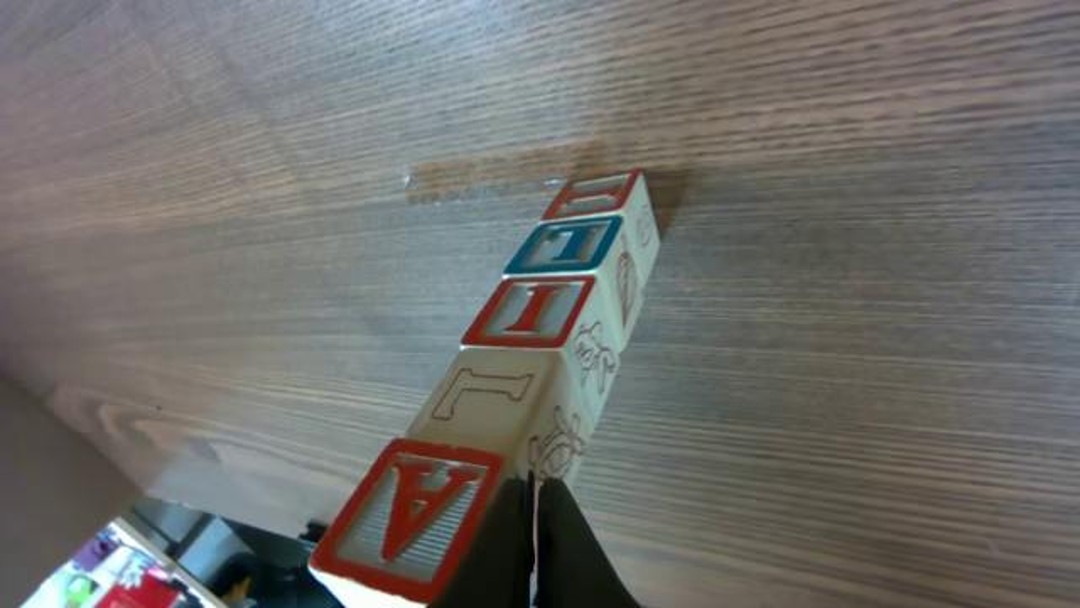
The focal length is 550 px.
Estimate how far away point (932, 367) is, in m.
0.193
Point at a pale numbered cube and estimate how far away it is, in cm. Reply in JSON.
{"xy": [545, 313], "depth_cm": 13.9}
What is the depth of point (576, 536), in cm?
7.0
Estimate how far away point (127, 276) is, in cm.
37.4
